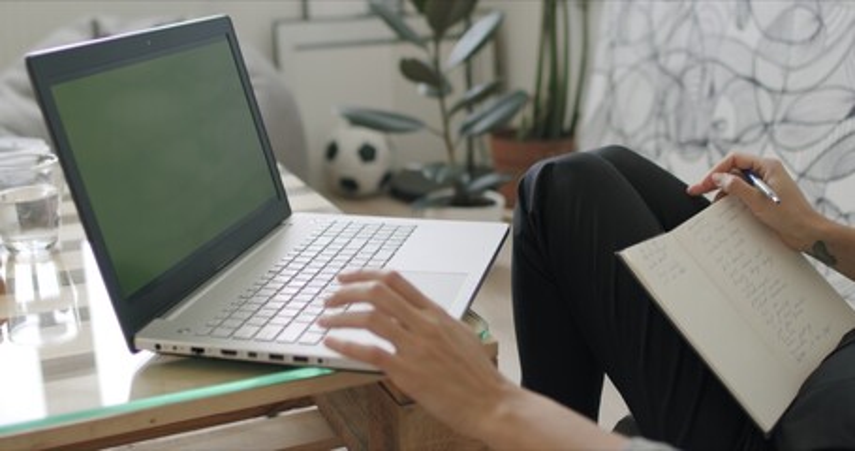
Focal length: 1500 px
Camera distance of the laptop keyboard @ x=305, y=282? I need it in feet. 5 feet
Looking at this photo, what's the depth of the green laptop screen @ x=164, y=156? I need it in feet. 5 feet
